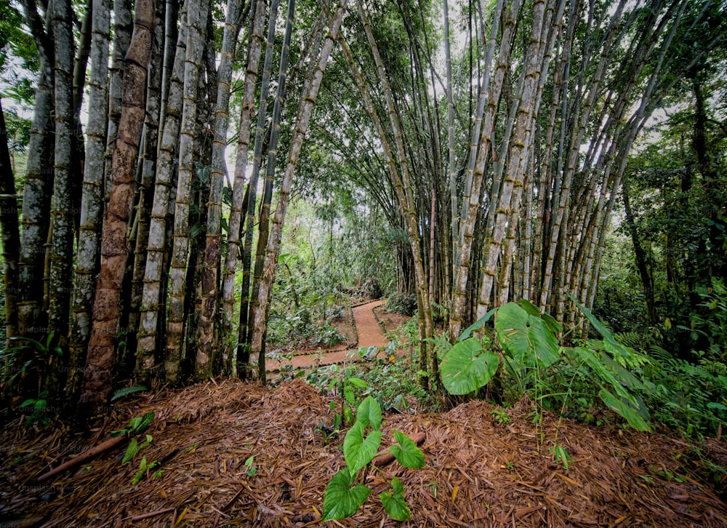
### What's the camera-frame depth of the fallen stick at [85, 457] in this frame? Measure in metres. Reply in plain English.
The depth is 1.87 m.

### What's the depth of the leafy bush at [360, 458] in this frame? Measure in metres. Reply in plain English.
The depth is 1.57 m.

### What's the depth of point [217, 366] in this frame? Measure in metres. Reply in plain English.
The depth is 2.82 m.

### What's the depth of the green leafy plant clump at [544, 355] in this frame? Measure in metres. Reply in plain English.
The depth is 1.83 m.

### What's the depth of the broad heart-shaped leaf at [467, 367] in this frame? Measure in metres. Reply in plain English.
The depth is 1.93 m.

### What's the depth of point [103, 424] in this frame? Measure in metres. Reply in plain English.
The depth is 2.16 m.

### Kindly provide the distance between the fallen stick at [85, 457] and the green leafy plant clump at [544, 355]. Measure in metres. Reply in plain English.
Roughly 2.77 m.

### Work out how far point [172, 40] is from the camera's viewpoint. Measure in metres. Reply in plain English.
Looks like 2.73 m.

